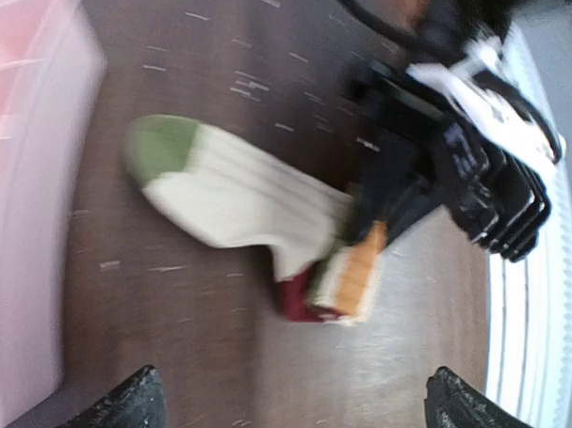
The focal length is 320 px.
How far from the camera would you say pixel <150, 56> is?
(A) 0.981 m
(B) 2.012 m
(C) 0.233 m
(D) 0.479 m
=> (C)
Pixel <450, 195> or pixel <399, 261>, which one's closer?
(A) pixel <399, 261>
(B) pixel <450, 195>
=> (B)
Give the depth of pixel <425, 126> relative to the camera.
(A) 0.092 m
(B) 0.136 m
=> (B)
